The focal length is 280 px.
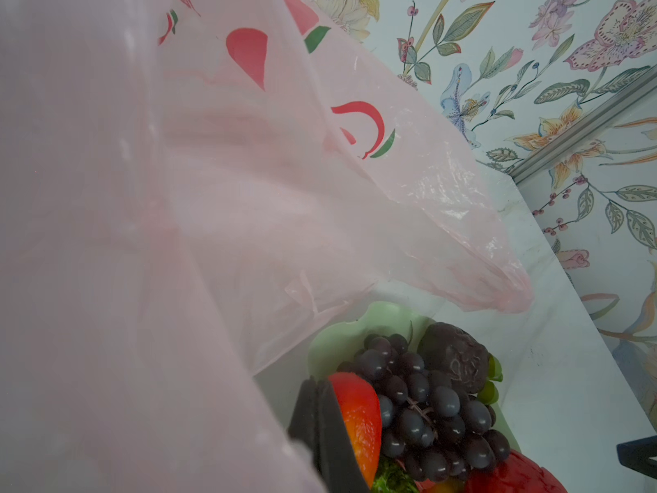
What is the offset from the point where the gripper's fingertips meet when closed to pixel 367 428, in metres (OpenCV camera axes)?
(0.026, 0.047, 0.063)

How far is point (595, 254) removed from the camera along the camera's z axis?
0.663m

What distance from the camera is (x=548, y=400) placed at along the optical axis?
1.341 feet

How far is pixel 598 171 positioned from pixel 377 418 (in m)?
0.834

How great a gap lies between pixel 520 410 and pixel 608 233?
1.702ft

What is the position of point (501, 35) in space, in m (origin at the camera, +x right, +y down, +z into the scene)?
(0.323, -0.369, 0.521)

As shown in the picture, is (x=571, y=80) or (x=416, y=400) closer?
(x=416, y=400)

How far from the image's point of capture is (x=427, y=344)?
252 mm

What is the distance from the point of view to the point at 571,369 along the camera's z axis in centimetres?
47.3

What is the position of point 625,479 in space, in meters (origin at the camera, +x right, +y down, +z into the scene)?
(0.411, 0.301, 0.409)

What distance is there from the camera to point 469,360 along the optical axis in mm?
233

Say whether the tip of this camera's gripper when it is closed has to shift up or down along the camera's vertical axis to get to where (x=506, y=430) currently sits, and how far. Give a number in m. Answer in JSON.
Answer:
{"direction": "down", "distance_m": 0.108}

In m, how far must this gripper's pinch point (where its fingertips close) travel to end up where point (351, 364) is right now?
0.130

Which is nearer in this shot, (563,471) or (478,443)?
(478,443)

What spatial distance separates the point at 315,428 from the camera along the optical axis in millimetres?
72

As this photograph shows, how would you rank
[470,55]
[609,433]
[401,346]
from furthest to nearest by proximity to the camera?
[470,55]
[609,433]
[401,346]

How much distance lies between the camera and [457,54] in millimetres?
538

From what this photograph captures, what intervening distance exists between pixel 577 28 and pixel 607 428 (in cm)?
64.3

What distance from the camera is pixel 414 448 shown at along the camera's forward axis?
193 mm

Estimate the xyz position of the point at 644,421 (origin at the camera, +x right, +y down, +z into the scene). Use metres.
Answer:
(0.539, 0.279, 0.503)

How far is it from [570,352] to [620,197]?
1.251 ft

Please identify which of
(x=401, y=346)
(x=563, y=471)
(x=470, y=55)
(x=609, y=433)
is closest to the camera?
(x=401, y=346)

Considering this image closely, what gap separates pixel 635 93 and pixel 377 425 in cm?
88.1

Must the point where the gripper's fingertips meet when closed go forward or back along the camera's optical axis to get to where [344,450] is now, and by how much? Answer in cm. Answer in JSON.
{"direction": "back", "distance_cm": 2.9}

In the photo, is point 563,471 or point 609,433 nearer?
point 563,471

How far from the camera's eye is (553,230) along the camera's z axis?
738 millimetres

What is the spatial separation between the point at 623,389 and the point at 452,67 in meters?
0.640
